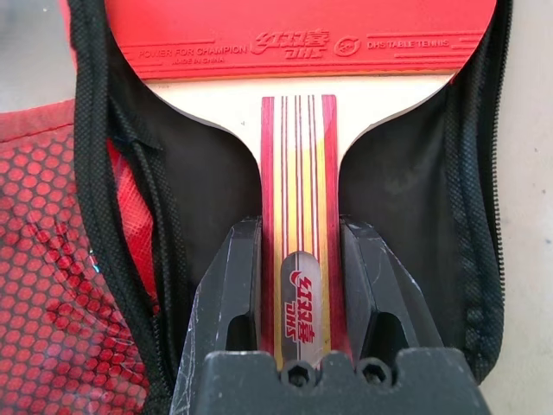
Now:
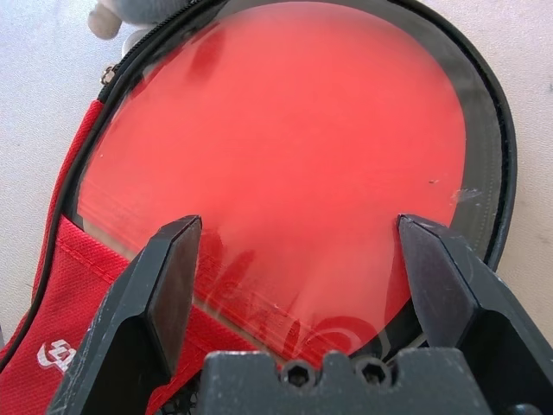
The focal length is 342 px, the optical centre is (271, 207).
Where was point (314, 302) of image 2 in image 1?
hidden
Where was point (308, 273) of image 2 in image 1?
hidden
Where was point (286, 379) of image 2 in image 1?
on the gripper
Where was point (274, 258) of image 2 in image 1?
hidden
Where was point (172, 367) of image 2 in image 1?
on the gripper
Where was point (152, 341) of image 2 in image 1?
on the gripper
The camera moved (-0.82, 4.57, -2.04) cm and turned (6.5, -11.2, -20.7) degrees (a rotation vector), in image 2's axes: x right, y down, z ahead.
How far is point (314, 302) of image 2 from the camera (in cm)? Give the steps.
Same point in image 1: hidden, so can't triangulate
Depth ≈ 12.4 cm
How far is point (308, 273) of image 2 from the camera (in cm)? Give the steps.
Same point in image 1: hidden, so can't triangulate
Depth ≈ 12.7 cm
